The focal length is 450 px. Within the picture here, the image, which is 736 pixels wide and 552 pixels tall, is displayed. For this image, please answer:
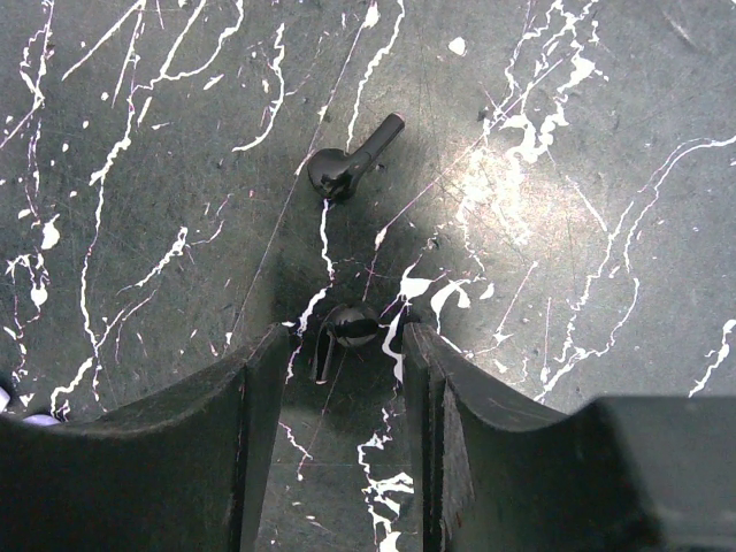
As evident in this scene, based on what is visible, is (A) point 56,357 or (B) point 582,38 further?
(A) point 56,357

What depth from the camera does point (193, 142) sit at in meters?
0.143

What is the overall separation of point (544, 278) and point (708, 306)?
2.13 inches

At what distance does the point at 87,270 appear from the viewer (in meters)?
0.154

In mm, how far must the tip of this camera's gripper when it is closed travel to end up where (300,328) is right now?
16

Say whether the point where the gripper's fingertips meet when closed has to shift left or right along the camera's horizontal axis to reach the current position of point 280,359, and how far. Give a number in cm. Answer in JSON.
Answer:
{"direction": "left", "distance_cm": 1.9}

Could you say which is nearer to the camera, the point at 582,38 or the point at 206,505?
the point at 206,505

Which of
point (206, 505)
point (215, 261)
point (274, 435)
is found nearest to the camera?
point (206, 505)

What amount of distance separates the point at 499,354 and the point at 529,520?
0.101 metres

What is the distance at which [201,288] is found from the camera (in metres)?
0.153

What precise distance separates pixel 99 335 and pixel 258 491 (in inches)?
3.61

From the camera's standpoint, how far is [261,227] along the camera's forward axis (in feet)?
0.485

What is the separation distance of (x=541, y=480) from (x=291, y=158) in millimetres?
119

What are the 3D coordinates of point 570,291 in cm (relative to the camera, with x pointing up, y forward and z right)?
(-0.4, 14.6, 6.6)

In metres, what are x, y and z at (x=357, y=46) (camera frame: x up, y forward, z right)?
(0.070, 0.134, -0.004)

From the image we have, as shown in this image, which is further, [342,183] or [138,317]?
[138,317]

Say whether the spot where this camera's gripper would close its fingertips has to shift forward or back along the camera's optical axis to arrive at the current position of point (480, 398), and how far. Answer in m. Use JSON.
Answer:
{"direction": "back", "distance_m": 0.065}

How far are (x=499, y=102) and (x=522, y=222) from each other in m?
0.037

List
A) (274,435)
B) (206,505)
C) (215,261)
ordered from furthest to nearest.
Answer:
(215,261)
(274,435)
(206,505)

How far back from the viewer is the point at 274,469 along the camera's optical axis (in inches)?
6.59

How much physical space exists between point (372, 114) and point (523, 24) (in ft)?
0.166

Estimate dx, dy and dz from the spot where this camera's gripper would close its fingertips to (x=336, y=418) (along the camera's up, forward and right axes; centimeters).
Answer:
(-3.2, 1.2, -0.3)

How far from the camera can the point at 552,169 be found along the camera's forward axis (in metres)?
0.139

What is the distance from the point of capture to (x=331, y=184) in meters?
0.133

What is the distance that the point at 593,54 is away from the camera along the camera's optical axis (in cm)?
13.1

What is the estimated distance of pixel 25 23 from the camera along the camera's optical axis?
0.453ft

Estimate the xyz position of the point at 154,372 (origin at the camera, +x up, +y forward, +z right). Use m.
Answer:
(-0.033, 0.161, -0.077)
